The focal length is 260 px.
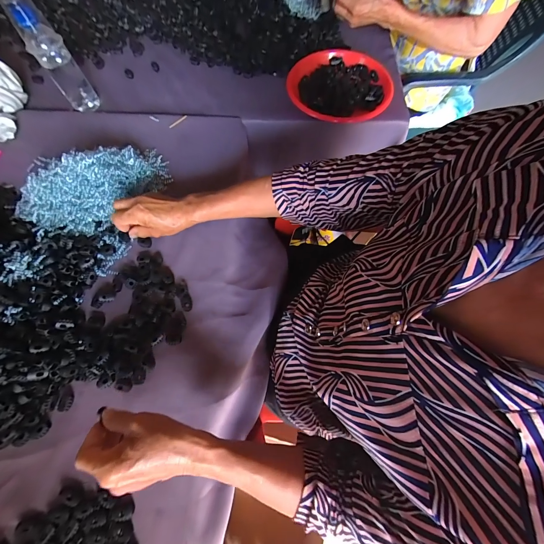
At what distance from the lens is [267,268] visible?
490mm

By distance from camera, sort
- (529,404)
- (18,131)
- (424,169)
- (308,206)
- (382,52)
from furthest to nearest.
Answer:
(382,52) > (18,131) > (308,206) > (424,169) > (529,404)

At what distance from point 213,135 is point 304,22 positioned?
41.9 cm

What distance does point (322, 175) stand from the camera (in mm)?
370

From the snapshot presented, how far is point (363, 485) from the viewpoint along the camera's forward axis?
263mm

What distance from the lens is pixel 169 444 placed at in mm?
256

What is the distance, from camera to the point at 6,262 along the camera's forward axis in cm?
38.1

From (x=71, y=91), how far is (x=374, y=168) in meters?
0.662

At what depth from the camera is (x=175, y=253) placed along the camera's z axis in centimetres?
44.8

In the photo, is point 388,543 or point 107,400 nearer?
point 388,543

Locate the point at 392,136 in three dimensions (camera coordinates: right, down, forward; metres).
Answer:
(0.287, -0.323, 0.626)

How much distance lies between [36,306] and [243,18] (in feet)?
2.788

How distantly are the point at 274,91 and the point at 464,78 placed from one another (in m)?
0.478

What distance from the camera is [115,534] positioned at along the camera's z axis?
313 mm

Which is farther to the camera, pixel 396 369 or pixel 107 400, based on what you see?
pixel 107 400

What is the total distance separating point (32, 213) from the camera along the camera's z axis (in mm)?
435

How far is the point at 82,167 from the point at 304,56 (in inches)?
22.50

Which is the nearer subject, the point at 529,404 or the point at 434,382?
the point at 529,404

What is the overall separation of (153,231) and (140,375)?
0.220 meters

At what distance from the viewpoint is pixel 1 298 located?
370 mm

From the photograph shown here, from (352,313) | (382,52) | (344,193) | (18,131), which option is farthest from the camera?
(382,52)

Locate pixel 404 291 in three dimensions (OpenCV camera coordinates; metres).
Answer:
(0.122, 0.018, 0.241)

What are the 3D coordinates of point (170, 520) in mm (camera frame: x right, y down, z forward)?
(-126, 309, 325)
